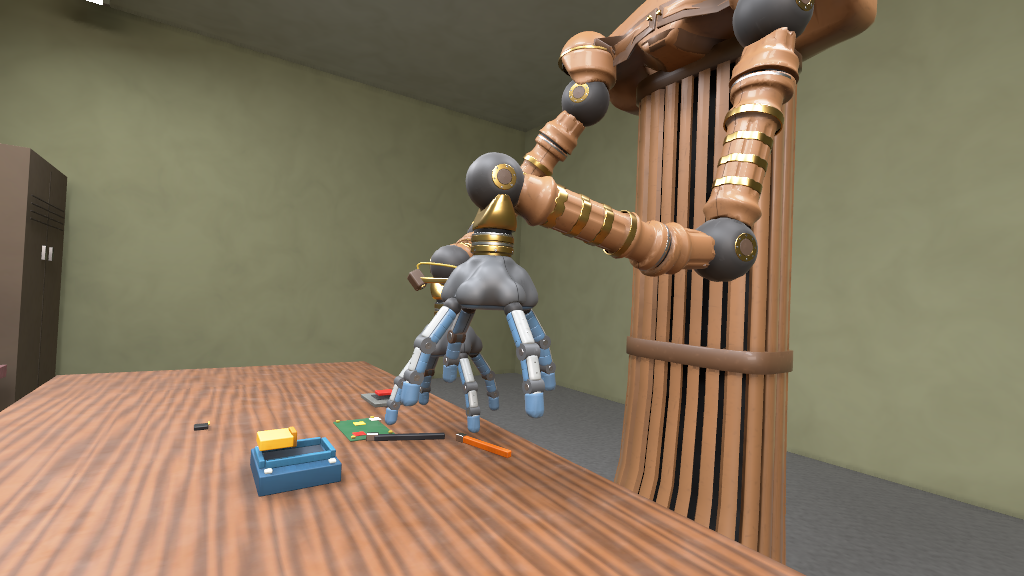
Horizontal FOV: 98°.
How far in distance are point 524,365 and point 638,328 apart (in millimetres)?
703

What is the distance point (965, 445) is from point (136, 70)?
6815mm

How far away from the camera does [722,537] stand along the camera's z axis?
56.9 cm

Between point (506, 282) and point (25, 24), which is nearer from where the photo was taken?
point (506, 282)

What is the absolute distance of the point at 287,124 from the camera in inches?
186.24

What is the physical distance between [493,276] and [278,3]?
14.523ft

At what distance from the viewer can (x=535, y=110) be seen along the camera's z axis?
5.709 m

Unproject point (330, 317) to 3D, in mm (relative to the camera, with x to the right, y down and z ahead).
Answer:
(-2011, 327, 4995)

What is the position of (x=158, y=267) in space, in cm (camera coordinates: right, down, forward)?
(-324.5, -18.8, 413.8)

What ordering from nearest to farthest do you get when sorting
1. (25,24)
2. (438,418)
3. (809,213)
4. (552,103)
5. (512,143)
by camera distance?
(438,418) → (809,213) → (25,24) → (552,103) → (512,143)

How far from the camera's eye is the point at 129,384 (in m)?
1.250

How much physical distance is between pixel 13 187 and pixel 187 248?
1443 mm

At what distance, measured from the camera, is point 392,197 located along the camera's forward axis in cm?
538.0

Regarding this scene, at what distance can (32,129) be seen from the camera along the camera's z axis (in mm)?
3669

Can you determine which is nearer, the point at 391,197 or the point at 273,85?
the point at 273,85

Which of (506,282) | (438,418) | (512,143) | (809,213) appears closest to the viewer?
(506,282)

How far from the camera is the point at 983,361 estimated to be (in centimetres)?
260.2

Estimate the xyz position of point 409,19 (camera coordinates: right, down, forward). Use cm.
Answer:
(-89.0, -233.2, 391.5)

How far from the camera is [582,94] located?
3.789 ft

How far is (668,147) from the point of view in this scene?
1106 mm

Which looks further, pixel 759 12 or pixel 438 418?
pixel 438 418

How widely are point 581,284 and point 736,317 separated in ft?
14.562

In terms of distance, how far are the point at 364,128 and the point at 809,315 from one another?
4774 mm
